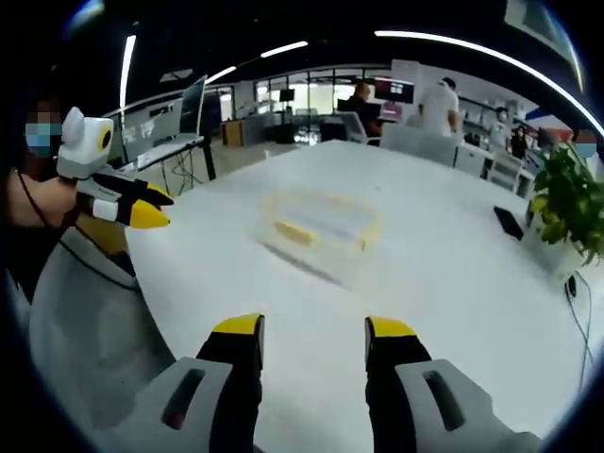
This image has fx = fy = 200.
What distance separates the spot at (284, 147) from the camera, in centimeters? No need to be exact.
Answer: Somewhere near 435 centimeters.
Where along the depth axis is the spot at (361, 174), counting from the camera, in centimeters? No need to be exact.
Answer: About 63 centimeters.
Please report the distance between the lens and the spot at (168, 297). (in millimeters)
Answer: Its depth is about 240 millimeters.
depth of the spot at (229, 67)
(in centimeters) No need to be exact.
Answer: 421 centimeters, roughly.
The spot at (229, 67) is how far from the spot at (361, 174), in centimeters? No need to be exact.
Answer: Estimated: 651 centimeters.
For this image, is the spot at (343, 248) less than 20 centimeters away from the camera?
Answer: No.
